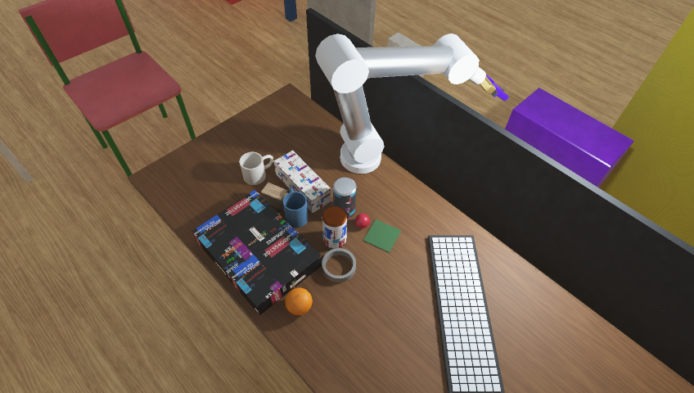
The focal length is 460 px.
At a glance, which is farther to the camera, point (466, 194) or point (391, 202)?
point (466, 194)

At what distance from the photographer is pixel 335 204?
51.73 inches

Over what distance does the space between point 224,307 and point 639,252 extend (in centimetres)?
162.1

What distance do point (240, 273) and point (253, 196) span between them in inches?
9.71

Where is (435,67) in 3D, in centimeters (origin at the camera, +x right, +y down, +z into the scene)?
(25.0, -36.3, 129.6)

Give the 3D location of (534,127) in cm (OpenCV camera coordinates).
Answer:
(80.4, -29.7, 197.8)

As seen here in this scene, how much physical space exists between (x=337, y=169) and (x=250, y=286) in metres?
0.488

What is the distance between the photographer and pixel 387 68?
3.953ft

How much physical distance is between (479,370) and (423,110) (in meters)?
0.756

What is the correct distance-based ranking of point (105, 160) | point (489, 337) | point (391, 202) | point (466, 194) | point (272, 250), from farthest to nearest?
1. point (105, 160)
2. point (466, 194)
3. point (391, 202)
4. point (272, 250)
5. point (489, 337)

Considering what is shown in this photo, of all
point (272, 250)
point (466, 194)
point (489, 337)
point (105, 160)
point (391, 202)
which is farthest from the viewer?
point (105, 160)

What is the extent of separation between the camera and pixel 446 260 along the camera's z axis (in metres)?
1.268

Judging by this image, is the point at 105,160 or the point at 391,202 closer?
the point at 391,202

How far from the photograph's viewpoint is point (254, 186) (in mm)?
1427

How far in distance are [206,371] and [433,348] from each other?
1157 mm

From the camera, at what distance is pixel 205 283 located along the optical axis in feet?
7.013

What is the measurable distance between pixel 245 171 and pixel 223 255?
0.282m

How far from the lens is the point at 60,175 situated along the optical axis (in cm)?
250.1

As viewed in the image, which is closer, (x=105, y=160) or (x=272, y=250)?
(x=272, y=250)

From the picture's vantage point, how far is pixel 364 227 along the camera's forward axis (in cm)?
132.2

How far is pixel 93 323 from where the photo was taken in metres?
2.015

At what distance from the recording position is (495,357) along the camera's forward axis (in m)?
1.113

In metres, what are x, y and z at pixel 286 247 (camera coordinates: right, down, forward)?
(-0.162, 0.137, 1.236)
